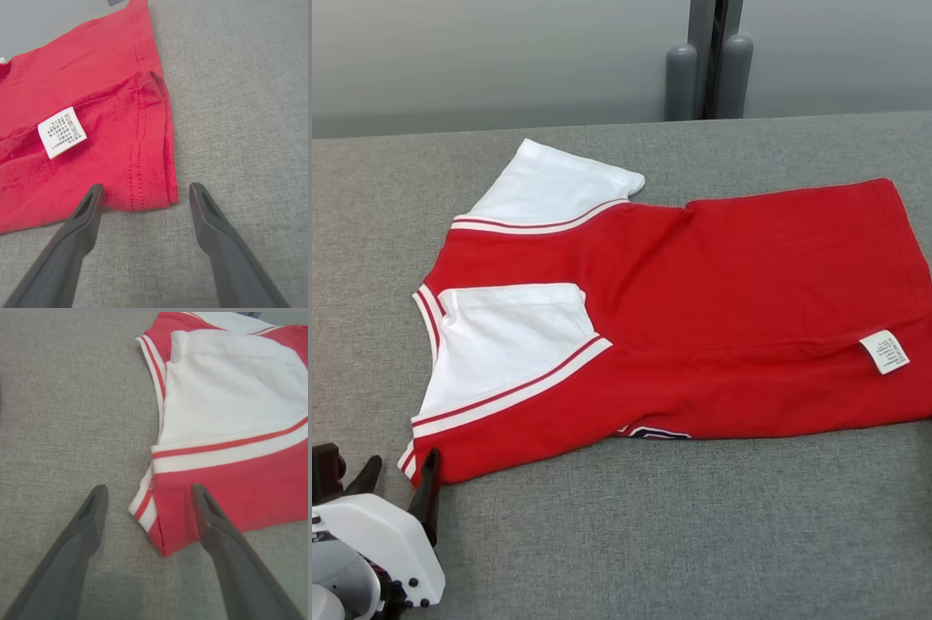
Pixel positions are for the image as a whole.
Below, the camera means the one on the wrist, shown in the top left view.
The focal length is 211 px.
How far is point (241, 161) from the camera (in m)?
0.104
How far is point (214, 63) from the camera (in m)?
0.141
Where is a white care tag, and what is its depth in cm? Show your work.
Pixel: (62, 132)
Endpoints: (43, 142), (79, 122)
Span in the image = sqrt((79 - 43)**2 + (142 - 122)**2) = 41 px
Real span ~ 2.5 cm
Depth = focal length * real span / span in the image = 211 * 2.5 / 41 = 12.9 cm
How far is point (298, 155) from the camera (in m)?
0.096
